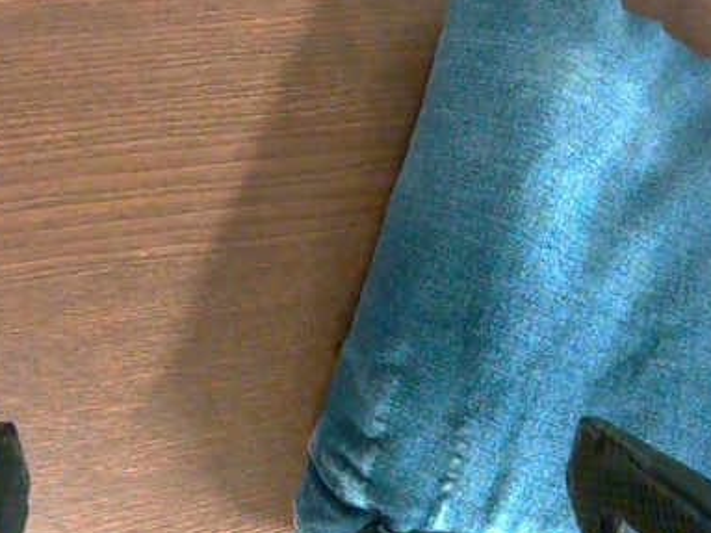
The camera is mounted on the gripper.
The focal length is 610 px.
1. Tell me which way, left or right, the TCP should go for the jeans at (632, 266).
right
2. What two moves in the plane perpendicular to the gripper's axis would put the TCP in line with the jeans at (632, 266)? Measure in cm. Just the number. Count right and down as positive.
(11.2, 2.5)
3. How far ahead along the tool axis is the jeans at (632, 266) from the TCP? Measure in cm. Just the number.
10.9
